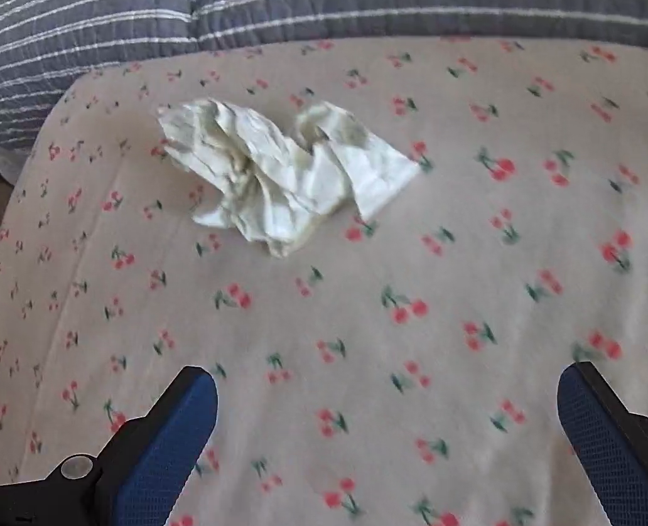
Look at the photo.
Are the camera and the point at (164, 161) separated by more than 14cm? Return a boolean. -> True
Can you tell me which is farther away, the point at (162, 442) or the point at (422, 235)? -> The point at (422, 235).
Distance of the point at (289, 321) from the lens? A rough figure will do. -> Approx. 19cm.
